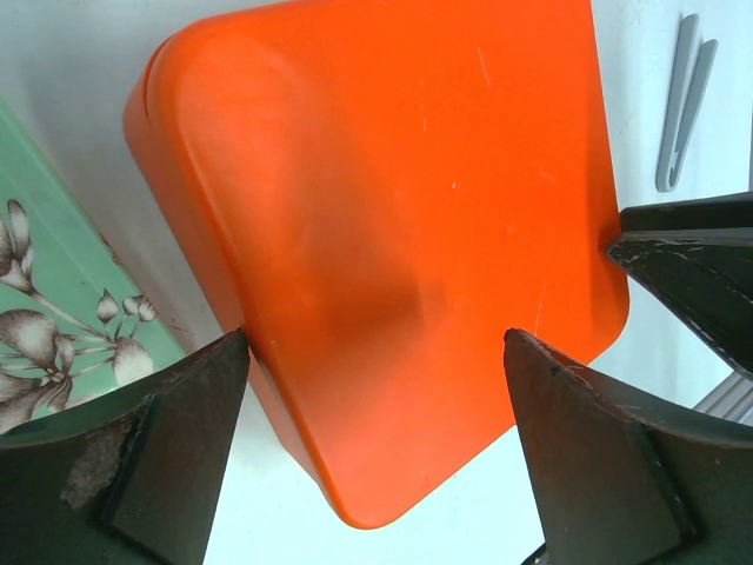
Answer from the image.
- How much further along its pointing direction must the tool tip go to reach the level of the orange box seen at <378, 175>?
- That'd be 4.2 centimeters.
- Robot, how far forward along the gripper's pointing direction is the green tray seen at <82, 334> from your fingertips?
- It's 0.9 centimeters.
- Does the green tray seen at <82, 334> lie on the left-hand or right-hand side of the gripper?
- Left for the green tray seen at <82, 334>.
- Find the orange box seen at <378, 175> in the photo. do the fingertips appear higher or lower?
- In the photo, the fingertips appear lower than the orange box seen at <378, 175>.
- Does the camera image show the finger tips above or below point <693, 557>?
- In the camera image, the finger tips are above point <693, 557>.
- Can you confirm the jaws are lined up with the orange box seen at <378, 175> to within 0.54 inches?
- no
